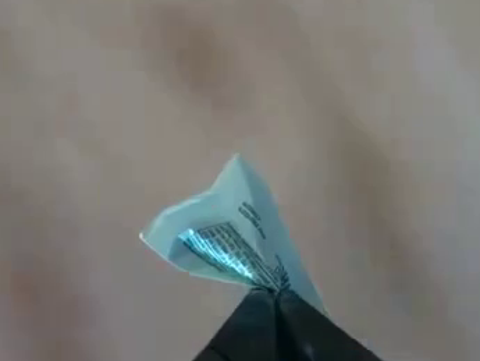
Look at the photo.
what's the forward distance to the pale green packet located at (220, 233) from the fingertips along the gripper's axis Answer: Around 0.014m to go.
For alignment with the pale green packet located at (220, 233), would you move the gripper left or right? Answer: Going by the photo, left.
